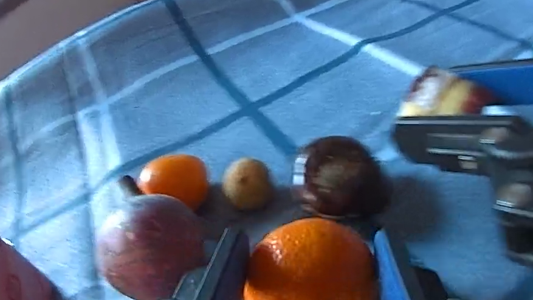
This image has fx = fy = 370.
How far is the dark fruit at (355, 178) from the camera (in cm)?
17.0
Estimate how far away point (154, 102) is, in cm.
29.0
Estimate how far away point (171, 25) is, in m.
0.34
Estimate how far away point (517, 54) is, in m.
0.25
